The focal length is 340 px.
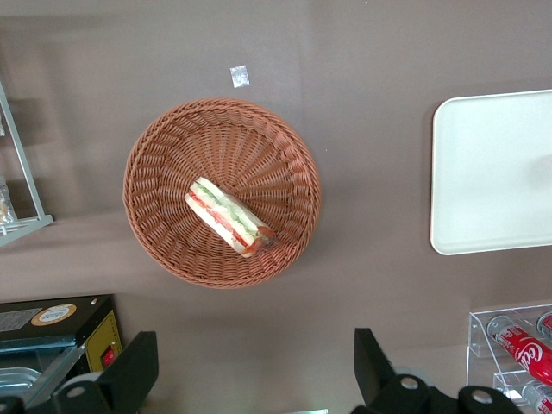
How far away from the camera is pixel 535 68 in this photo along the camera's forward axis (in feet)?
1.707

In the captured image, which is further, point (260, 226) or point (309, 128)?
point (309, 128)

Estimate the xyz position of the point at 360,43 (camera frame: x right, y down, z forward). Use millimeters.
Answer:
(125, -256, 505)

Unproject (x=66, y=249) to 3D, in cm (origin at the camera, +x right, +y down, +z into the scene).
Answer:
(-36.6, 6.5, 57.4)

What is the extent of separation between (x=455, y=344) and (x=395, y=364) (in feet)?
0.397

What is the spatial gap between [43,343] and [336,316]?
46.4 cm

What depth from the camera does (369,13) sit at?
495 millimetres

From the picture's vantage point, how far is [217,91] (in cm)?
51.7

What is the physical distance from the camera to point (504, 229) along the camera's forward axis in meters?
0.582

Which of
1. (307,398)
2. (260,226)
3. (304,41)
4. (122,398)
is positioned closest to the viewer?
(122,398)

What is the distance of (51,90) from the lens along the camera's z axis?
0.510 meters

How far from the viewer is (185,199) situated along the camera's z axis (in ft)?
1.688

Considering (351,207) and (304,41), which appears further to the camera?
(351,207)

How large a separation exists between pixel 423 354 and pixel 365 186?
355 mm

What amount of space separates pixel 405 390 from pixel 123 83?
55.5 cm

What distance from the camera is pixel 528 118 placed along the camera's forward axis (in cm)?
53.6

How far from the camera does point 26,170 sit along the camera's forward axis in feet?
1.754

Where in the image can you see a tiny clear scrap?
(239,75)
